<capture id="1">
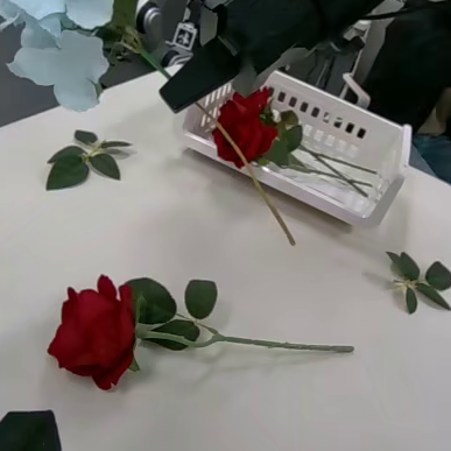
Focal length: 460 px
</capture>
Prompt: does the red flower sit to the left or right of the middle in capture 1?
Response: left

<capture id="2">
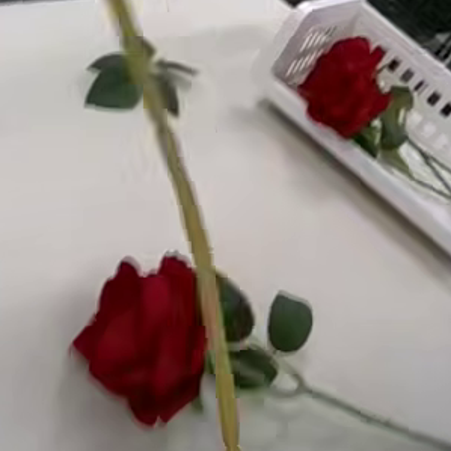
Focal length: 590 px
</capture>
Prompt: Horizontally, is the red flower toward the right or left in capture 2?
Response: left

